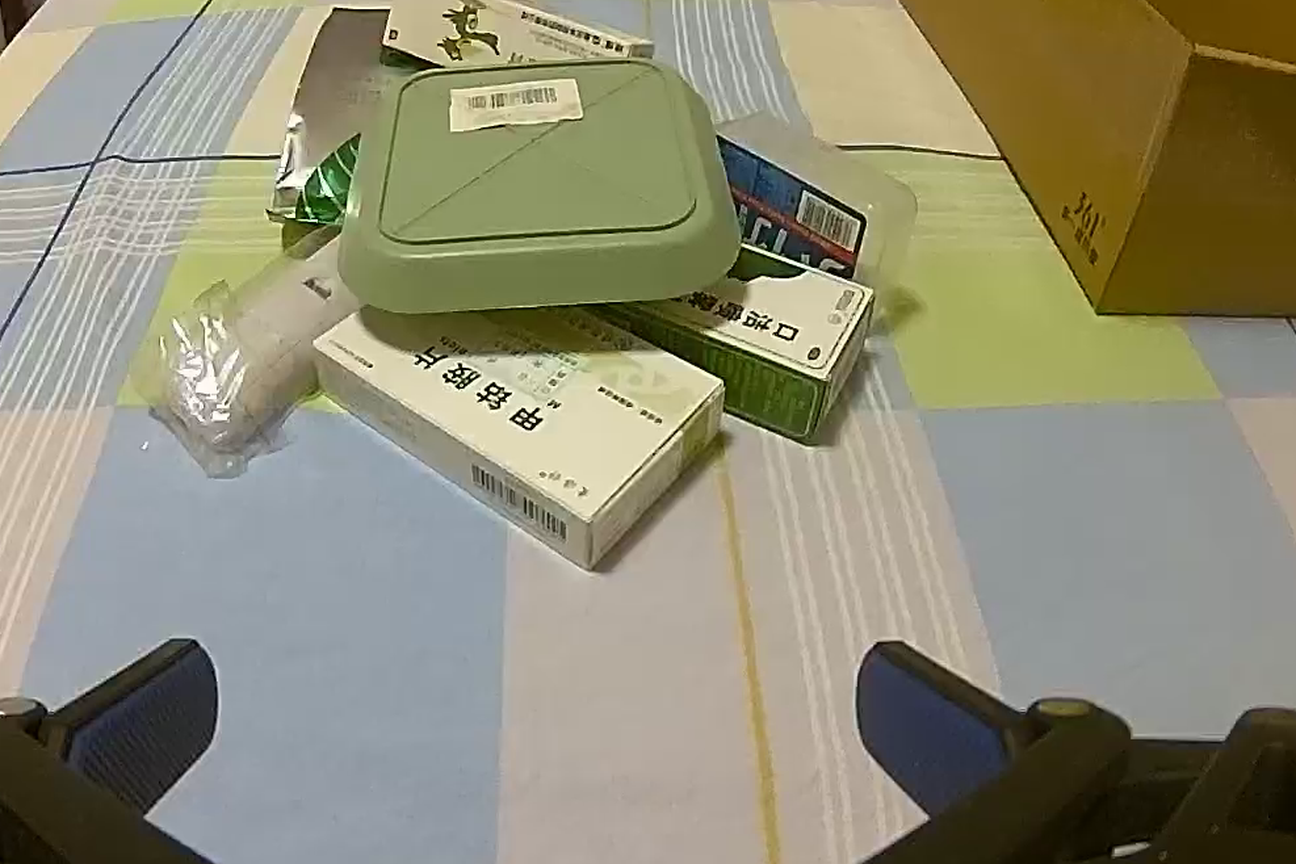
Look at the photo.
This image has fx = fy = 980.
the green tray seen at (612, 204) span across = 129 mm
